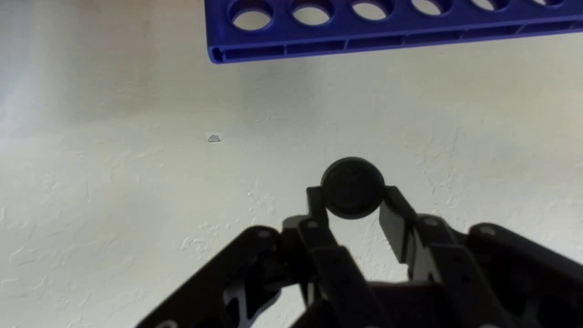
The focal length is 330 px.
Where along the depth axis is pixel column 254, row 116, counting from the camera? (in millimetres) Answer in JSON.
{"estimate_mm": 373}
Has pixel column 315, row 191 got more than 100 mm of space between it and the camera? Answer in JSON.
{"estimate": true}
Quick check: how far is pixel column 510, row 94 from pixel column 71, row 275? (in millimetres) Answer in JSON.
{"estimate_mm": 525}
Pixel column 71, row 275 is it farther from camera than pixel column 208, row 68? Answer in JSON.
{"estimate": false}
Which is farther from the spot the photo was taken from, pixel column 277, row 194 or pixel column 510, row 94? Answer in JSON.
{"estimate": "pixel column 510, row 94"}
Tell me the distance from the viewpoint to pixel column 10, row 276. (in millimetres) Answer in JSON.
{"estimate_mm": 304}
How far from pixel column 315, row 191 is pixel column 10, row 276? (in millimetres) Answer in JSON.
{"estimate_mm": 317}
